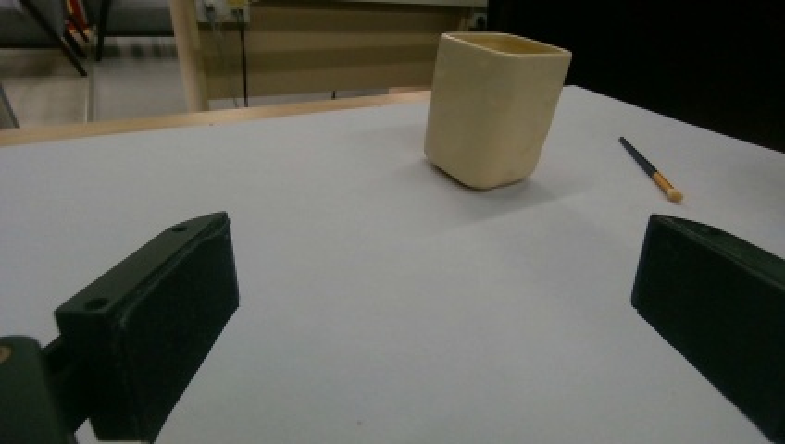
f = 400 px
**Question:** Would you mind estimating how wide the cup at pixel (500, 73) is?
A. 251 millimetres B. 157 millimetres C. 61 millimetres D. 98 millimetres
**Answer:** D

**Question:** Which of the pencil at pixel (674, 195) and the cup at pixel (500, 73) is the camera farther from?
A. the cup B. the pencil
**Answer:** B

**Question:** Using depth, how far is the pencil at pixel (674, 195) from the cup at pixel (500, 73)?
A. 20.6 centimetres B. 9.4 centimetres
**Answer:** A

